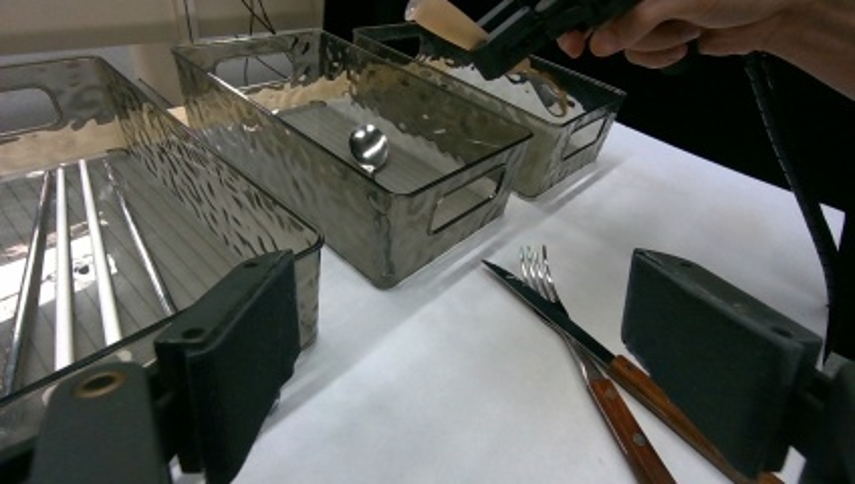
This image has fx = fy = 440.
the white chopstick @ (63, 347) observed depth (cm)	21.5
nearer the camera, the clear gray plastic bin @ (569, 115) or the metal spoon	metal spoon
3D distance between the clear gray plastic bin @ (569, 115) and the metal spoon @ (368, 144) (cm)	24.4
